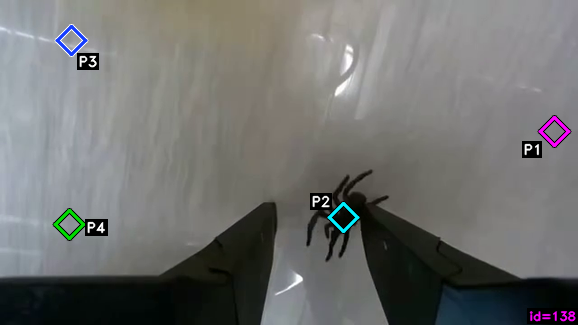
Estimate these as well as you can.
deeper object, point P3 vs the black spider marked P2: black spider marked P2
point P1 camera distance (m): 0.104
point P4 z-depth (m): 0.099
